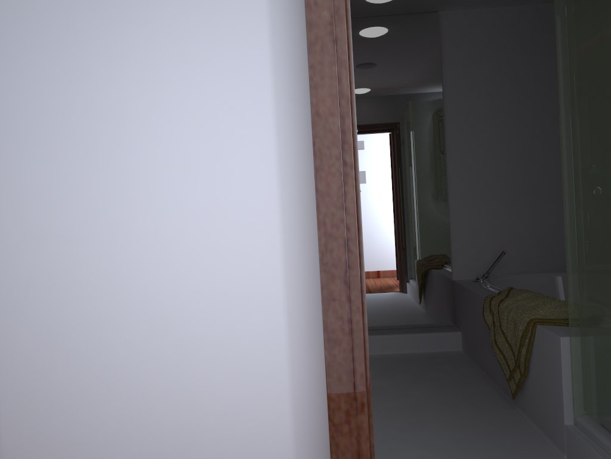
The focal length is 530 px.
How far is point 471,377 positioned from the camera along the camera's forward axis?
297cm

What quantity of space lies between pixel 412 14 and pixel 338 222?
3.07 m

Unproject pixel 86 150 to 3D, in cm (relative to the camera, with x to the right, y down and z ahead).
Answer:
(-47, -17, 114)

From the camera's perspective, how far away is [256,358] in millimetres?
1130

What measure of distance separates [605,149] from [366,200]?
211 centimetres

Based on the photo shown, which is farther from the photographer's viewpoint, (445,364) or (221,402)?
(445,364)

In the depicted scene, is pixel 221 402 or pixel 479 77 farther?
pixel 479 77

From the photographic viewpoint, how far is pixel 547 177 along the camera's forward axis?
12.1ft

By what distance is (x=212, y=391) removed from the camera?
1136 millimetres

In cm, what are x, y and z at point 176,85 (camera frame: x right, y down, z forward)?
(-27, -31, 112)

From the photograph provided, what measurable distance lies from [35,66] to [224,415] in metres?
0.85

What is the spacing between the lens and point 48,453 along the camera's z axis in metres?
1.16

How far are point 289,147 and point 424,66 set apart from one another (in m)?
2.87

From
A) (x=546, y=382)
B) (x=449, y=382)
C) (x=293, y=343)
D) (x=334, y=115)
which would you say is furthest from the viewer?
(x=449, y=382)

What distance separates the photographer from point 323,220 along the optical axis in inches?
41.8

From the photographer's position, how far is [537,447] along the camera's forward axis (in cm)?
207

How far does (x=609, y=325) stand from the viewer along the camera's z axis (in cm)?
171

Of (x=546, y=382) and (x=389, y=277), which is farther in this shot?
(x=389, y=277)

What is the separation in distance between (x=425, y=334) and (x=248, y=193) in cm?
273

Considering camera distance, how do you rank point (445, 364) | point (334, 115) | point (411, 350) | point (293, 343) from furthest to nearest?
point (411, 350)
point (445, 364)
point (293, 343)
point (334, 115)

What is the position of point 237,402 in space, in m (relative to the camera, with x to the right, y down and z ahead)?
(-0.15, 0.37, 1.13)

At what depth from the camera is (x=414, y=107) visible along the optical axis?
3.69 m

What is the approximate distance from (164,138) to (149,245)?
23 cm
